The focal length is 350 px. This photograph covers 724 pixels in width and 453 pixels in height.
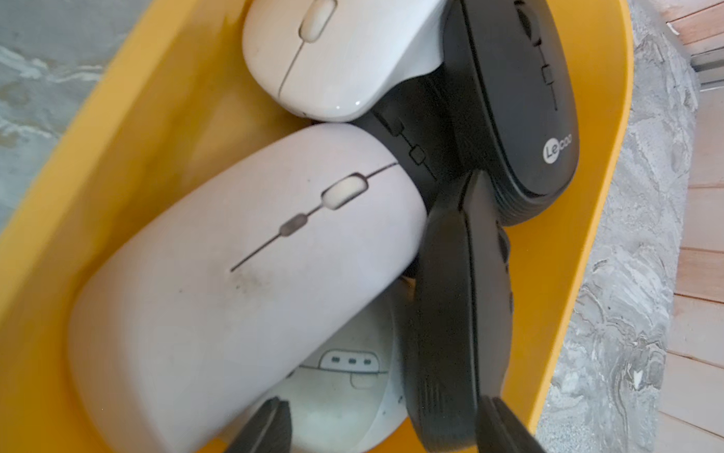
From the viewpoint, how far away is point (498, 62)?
0.402 feet

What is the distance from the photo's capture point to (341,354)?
118 millimetres

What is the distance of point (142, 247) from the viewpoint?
96mm

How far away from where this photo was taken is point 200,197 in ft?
0.33

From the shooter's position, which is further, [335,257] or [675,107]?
[675,107]

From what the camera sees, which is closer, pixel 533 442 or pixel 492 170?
pixel 533 442

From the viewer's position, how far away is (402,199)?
10.7cm

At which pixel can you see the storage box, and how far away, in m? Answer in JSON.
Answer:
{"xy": [140, 105], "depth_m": 0.072}

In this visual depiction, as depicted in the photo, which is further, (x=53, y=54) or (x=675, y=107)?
(x=675, y=107)

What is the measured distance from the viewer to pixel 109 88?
0.07m

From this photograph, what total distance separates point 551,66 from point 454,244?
87 mm

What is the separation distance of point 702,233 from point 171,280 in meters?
0.56

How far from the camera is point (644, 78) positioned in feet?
1.00

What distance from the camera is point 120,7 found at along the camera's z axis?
11.6cm

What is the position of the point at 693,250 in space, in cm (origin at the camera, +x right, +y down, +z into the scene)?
(41.7, 2.8, 40.8)

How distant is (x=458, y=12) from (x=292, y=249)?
0.10 metres

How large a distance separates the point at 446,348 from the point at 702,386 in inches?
19.68

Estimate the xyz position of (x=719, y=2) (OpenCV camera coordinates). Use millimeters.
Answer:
(366, -213, 324)
